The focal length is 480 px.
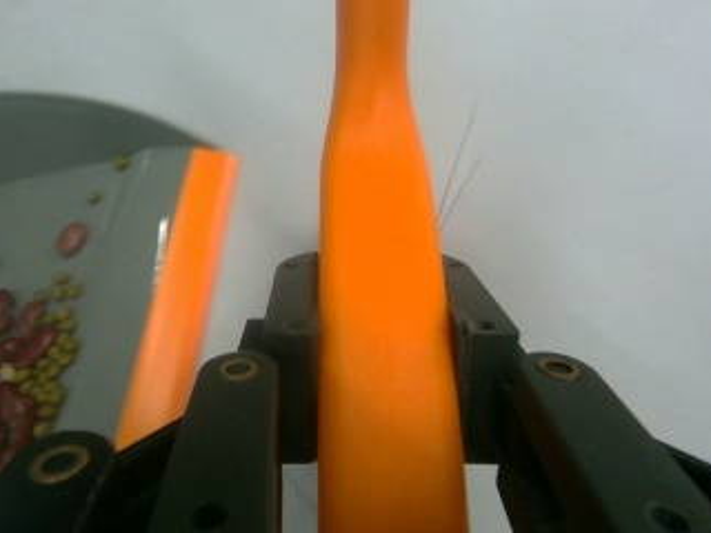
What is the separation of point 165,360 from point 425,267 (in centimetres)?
9.3

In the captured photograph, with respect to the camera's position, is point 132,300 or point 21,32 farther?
point 21,32

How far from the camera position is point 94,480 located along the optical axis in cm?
5.2

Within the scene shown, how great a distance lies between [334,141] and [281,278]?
3.2 cm

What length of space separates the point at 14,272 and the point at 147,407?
7.3 cm

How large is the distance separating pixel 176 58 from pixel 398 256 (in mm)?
168

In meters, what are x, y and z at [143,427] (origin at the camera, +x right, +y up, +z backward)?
(-0.061, -0.046, -0.135)

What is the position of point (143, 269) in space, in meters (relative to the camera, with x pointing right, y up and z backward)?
(-0.073, -0.001, -0.162)

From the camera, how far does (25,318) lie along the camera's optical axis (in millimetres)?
148

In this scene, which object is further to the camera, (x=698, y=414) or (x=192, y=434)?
(x=698, y=414)

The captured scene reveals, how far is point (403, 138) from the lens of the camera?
0.337 ft

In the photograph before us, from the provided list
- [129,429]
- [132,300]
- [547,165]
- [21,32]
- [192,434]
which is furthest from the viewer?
[21,32]

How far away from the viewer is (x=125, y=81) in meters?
0.199

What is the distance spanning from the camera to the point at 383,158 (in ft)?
0.325

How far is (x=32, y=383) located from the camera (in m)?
0.139

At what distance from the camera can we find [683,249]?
0.164m

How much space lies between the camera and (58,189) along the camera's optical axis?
172mm

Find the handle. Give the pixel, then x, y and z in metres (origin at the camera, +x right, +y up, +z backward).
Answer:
(378, 223), at (0.004, 0.008, -0.093)
